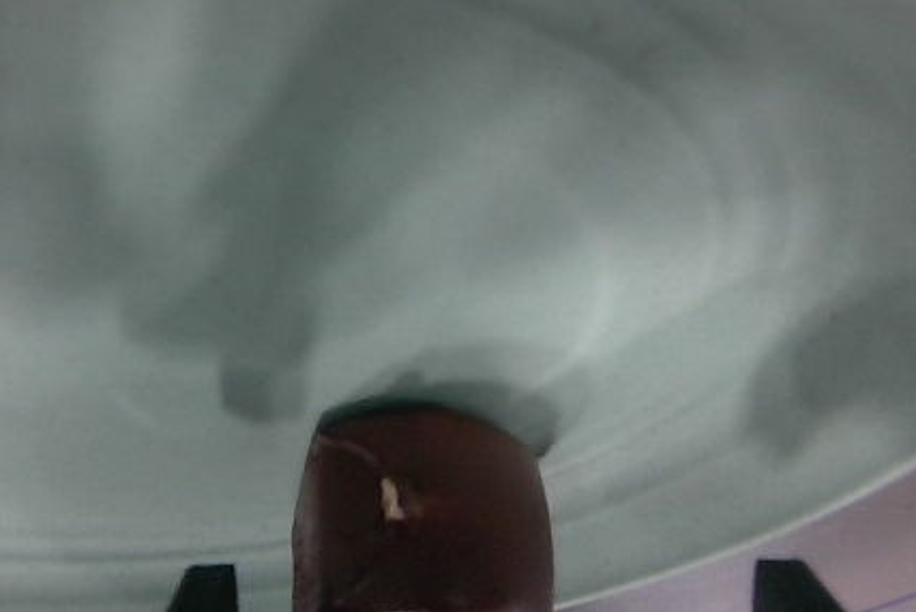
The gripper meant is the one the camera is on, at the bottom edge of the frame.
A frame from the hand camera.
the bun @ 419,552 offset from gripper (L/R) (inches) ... 0.5 to the left
